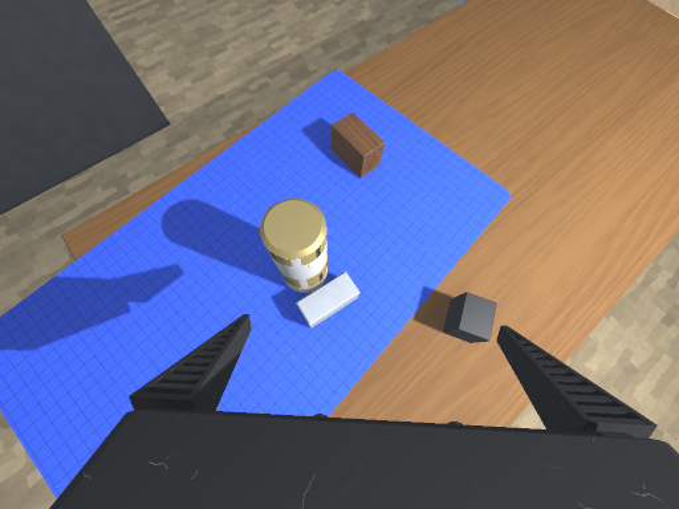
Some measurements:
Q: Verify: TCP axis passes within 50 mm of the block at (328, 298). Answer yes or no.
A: No.
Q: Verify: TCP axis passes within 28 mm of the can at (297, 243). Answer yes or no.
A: No.
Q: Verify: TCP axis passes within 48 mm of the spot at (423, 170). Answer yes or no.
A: No.
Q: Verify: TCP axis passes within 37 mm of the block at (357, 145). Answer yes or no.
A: No.
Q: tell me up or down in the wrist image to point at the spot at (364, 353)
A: Down.
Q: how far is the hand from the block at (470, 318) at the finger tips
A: ~214 mm.
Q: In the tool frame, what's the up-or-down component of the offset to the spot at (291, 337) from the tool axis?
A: 138 mm down.
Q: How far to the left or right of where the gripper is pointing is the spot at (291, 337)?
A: 77 mm left.
